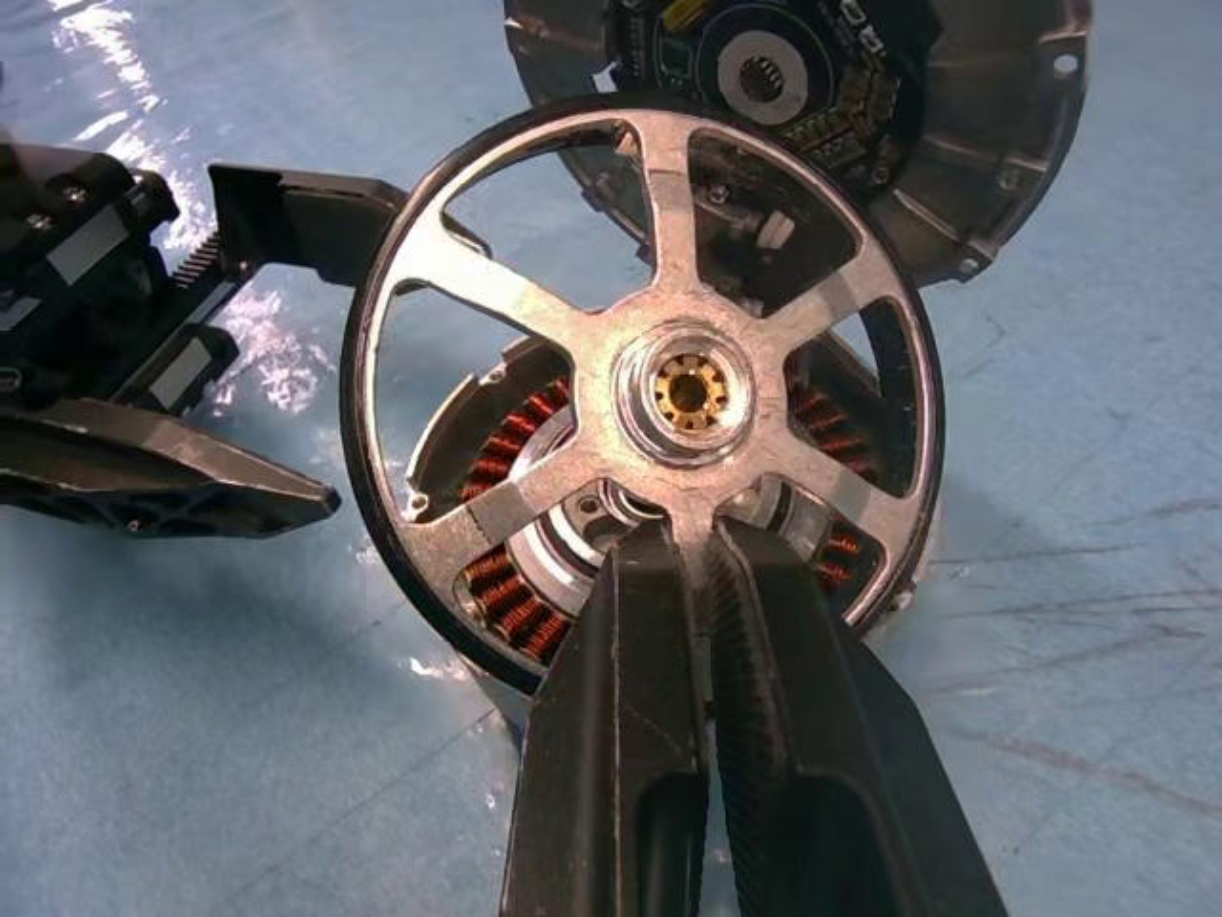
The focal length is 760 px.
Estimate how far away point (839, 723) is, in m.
0.063
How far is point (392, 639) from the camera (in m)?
0.159
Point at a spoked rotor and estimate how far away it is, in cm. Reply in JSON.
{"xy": [694, 402], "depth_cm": 9.7}
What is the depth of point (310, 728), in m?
0.148
